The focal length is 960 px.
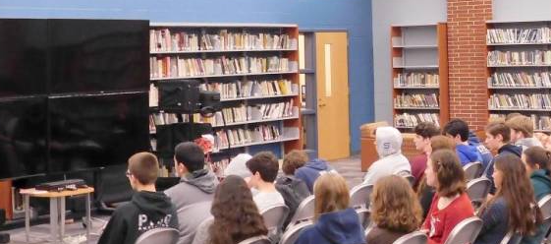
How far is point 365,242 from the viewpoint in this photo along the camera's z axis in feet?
15.9

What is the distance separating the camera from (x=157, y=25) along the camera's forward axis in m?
12.0

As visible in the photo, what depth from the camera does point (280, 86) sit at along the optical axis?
1419 centimetres

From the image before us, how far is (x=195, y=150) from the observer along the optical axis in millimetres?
6086

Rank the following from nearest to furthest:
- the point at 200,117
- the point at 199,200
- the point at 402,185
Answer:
the point at 402,185
the point at 199,200
the point at 200,117

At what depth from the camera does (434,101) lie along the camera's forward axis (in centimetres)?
1551

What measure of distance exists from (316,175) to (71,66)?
13.9 ft

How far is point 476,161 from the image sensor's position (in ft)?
25.9

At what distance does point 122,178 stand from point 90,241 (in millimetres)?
2003

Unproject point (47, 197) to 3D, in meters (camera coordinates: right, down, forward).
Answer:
(-2.18, 0.72, 9.24)

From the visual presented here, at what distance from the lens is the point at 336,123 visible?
617 inches

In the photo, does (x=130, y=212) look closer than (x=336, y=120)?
Yes

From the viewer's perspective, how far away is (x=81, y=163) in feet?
34.1

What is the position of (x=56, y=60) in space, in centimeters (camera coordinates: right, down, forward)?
(-227, -64, 1004)

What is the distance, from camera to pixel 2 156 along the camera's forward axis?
375 inches

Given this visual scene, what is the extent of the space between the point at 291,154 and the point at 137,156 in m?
1.72

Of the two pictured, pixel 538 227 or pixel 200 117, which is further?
pixel 200 117

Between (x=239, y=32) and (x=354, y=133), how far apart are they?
351 cm

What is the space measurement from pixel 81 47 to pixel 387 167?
14.3 feet

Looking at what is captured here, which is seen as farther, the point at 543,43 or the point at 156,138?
the point at 543,43

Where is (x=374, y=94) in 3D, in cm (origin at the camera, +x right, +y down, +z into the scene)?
(171, -47, 1654)

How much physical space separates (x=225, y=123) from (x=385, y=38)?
4.23 metres

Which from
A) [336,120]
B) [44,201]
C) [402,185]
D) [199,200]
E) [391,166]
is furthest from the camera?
[336,120]
